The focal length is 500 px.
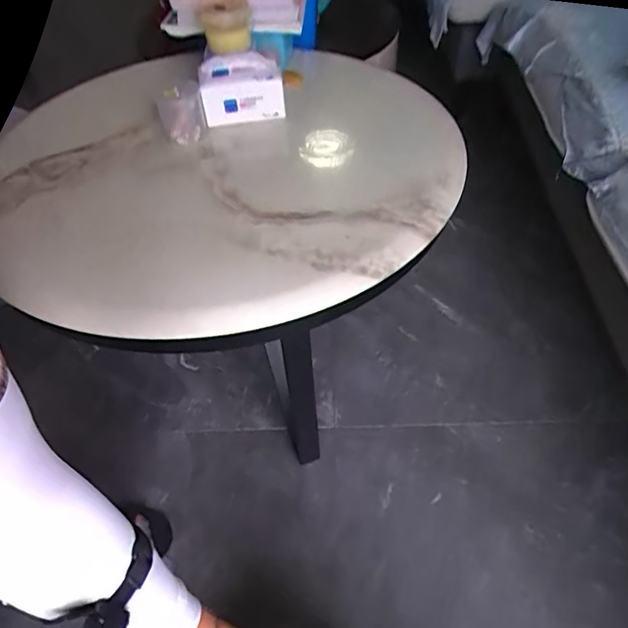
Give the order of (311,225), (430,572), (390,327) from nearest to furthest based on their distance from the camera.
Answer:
(311,225) < (430,572) < (390,327)

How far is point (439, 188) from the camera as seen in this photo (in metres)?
0.79

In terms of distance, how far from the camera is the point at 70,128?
44.98 inches

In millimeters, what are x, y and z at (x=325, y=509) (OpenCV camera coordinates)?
(20, 352, 905)

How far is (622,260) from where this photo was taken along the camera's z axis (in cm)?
81.6

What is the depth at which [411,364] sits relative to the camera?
43.95 inches

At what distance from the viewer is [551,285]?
126.8cm

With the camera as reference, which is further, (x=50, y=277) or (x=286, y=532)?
(x=286, y=532)

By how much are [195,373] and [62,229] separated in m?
0.49

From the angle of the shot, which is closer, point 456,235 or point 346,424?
point 346,424

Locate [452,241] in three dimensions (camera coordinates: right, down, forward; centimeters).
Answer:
(36.9, -19.4, 134.3)

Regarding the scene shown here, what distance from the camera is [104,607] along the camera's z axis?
38.0cm

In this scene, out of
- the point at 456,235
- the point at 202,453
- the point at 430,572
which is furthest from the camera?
the point at 456,235

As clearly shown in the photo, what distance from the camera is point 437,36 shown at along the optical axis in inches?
70.89

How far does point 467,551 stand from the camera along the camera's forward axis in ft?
2.82

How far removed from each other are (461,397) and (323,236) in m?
0.53

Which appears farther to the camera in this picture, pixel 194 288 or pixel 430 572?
pixel 430 572

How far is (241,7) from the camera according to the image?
0.90 metres

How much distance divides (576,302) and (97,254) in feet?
3.54

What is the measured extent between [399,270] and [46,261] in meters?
0.50

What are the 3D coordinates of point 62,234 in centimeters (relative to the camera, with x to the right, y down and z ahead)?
(-37.6, -11.8, 75.2)

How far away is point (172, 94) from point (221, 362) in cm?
56.0

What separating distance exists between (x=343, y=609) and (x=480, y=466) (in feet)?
1.18
